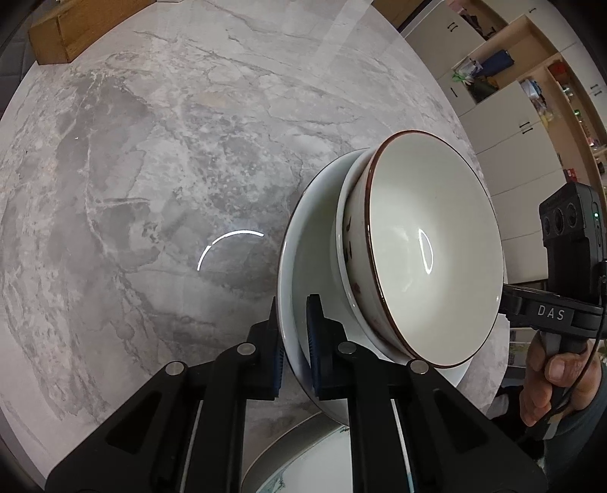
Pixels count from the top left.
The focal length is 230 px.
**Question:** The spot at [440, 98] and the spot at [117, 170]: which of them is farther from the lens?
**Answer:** The spot at [440, 98].

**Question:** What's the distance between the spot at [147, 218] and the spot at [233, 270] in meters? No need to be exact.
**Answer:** approx 0.08 m

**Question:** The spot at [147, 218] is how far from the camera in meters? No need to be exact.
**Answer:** 0.15 m.

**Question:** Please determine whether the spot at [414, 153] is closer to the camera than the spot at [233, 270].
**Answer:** yes

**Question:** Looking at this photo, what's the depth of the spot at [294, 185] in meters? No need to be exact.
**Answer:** It's roughly 0.20 m from the lens.

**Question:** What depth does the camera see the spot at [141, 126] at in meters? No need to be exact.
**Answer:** Its depth is about 0.16 m.

